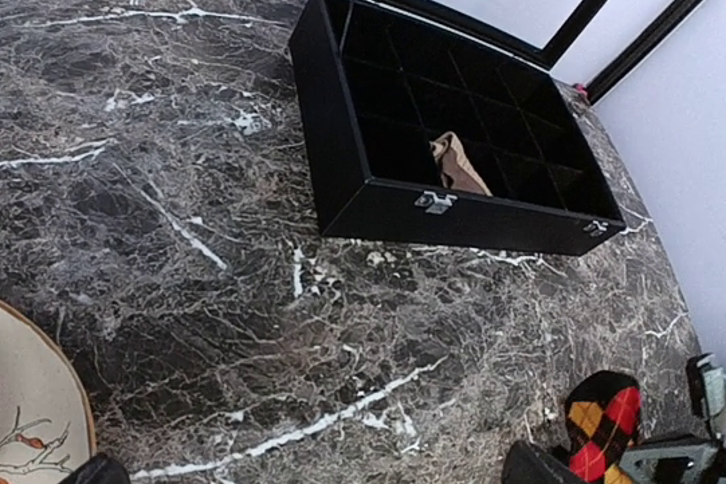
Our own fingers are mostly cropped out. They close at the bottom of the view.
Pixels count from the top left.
* **the black rectangular compartment case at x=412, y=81 depth (from camera) (cm):** 43.1
* **L/R of the black rectangular compartment case w.r.t. gripper:** right
* **claw tip to the small silver latch at x=435, y=203 distance (cm):** 25.8
